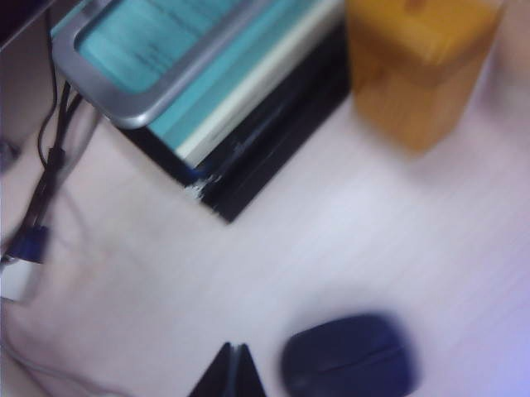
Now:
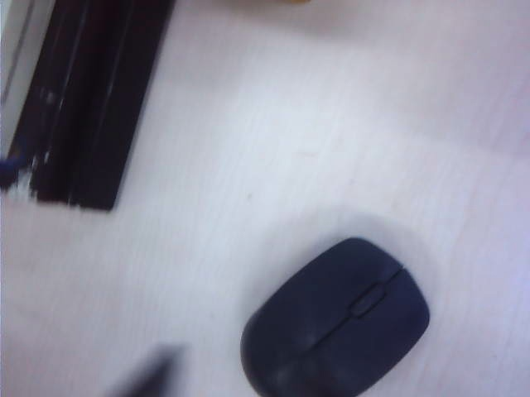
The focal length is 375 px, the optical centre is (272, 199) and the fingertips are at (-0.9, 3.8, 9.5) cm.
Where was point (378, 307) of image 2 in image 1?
[380, 364]
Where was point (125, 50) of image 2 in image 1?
[288, 137]
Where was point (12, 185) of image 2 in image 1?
[189, 185]
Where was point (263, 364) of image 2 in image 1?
[292, 370]
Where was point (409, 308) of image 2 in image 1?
[400, 373]
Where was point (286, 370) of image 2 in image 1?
[306, 380]
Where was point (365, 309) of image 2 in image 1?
[370, 362]
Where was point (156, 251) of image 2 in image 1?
[245, 264]
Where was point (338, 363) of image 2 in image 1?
[343, 387]
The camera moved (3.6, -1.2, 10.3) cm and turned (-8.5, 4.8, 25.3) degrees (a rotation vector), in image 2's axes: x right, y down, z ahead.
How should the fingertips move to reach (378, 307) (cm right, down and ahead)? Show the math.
In image 1: (380, 364)
Lens distortion: small
With the camera's turn undone = (380, 364) rotated by (8.5, -4.8, -25.3) degrees = (388, 250)
Parallax in y = 250 - 307 = -57 px
Pixels from centre = 250 - 199 = 51 px
Depth = (focal length × move down - pixels from centre × move ahead) / parallax = (375 × (-1.2) - 51 × 10.3) / (-57) = (-450 - 525.3) / (-57) = -975.3 / (-57) = 17.1 cm
Right of the camera = (x - centre x) × depth / focal length = (378 - 272) × 17.1 / 375 = 4.8 cm
Down from the camera = (y - centre y) × depth / focal length = (307 - 199) × 17.1 / 375 = 4.9 cm
From the fingertips = (right, down, depth) - fingertips = (4.8, 4.9, 17.1) - (-0.9, 3.8, 9.5) = (5.7, 1.1, 7.6) cm
Would closing now pinch that exact spot? no
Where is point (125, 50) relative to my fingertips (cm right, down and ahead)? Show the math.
In image 1: (288, 137)
Lens distortion: small
With the camera's turn undone = (288, 137) rotated by (8.5, -4.8, -25.3) degrees = (216, 86)
Parallax in x = 216 - 125 = 91 px
Pixels from centre = 216 - 272 = -56 px
Depth = (focal length × move right - pixels from centre × move ahead) / parallax = (375 × 3.6 - (-56) × 10.3) / 91 = (1350 - (-576.8)) / 91 = 1926.8 / 91 = 21.2 cm
Right of the camera = (x - centre x) × depth / focal length = (125 - 272) × 21.2 / 375 = -8.3 cm
Down from the camera = (y - centre y) × depth / focal length = (50 - 199) × 21.2 / 375 = -8.4 cm
From the fingertips = (right, down, depth) - fingertips = (-8.3, -8.4, 21.2) - (-0.9, 3.8, 9.5) = (-7.4, -12.2, 11.7) cm
Would closing now pinch that exact spot? no
